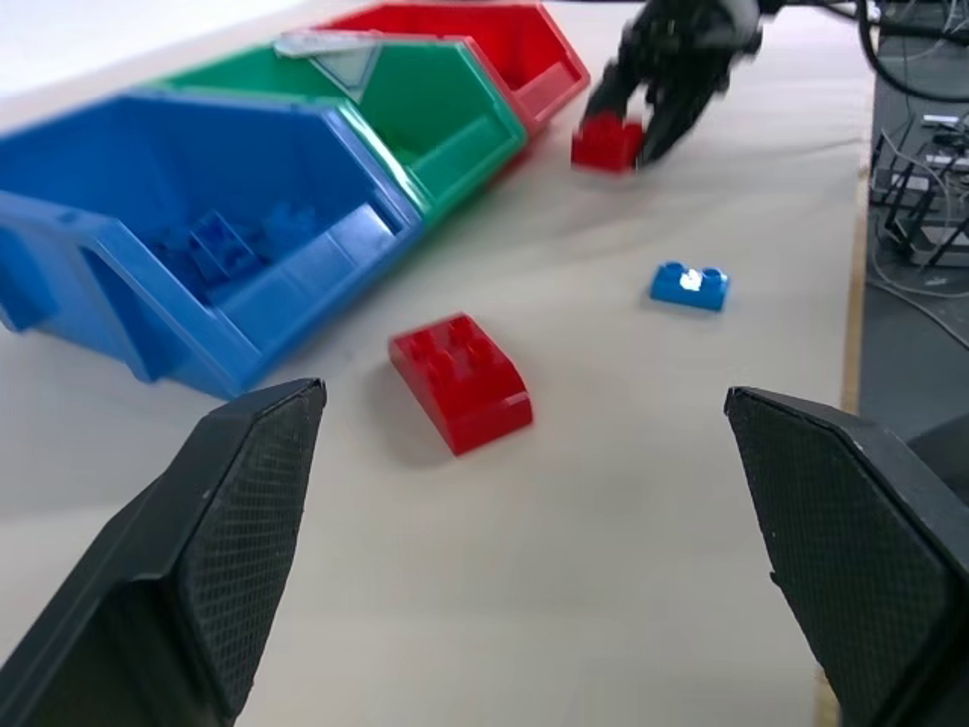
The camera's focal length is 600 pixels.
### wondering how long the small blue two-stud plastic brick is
around 0.031 metres

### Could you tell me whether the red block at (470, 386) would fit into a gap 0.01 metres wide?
no

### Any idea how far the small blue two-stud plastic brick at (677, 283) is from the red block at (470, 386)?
around 0.110 metres

